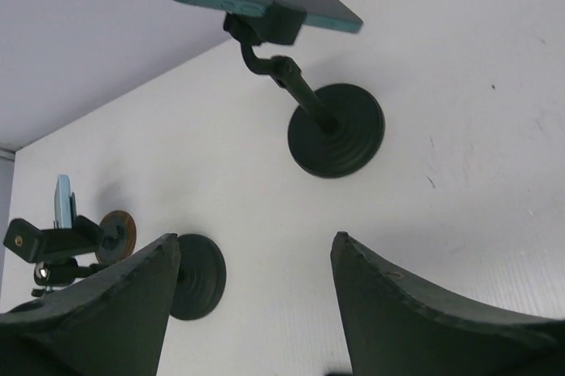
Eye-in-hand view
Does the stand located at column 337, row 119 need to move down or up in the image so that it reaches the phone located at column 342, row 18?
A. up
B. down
A. up
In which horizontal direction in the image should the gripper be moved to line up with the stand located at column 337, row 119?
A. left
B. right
B. right
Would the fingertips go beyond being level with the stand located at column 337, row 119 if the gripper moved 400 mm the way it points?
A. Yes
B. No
A. Yes
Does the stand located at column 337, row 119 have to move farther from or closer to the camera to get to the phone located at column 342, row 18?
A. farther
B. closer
B. closer
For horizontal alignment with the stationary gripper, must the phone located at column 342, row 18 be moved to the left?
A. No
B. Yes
B. Yes
